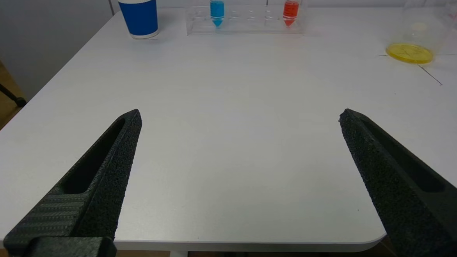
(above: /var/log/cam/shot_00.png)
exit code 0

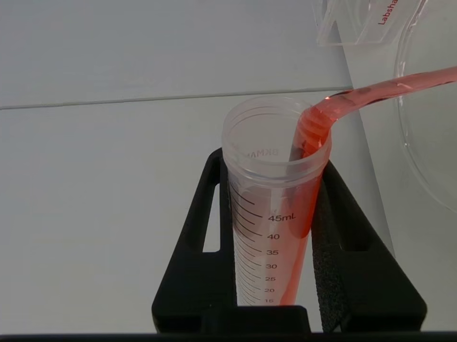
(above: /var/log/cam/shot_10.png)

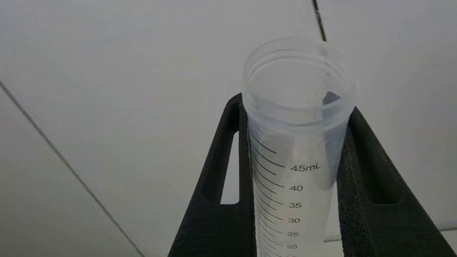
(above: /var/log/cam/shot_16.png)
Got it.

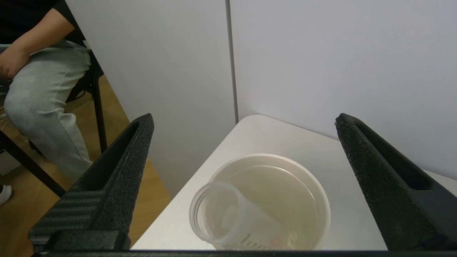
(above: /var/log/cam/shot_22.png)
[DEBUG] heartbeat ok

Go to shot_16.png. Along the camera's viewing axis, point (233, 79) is 38 cm out.
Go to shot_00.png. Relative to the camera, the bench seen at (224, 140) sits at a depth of 29 cm.
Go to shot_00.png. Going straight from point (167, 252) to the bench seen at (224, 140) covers 13 cm.
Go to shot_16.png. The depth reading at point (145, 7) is 34 cm.
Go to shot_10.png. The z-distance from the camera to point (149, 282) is 35 cm.
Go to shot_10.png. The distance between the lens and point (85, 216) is 38 cm.
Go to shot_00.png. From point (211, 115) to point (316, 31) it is 34 cm.
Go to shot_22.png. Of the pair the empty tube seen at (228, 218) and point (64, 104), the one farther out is point (64, 104).
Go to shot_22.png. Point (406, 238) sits 7 cm from the camera.
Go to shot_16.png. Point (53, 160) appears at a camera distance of 55 cm.
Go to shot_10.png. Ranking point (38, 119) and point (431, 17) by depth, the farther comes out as point (38, 119).
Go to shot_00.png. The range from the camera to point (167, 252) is 22 cm.
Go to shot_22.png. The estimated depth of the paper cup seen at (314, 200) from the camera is 16 cm.
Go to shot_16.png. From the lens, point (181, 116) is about 43 cm away.
